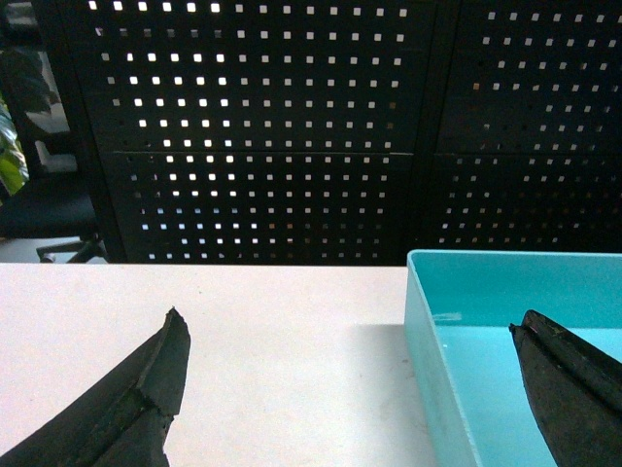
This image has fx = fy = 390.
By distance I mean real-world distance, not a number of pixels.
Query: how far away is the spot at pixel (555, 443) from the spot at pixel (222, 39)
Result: 67.6cm
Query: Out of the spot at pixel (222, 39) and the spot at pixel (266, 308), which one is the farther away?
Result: the spot at pixel (222, 39)
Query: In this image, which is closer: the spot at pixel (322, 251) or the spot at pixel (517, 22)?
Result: the spot at pixel (517, 22)
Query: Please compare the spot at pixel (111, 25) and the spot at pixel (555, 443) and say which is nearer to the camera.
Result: the spot at pixel (555, 443)
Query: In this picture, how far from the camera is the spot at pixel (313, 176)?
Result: 75.0cm
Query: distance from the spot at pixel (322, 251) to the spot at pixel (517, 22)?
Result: 53.1cm
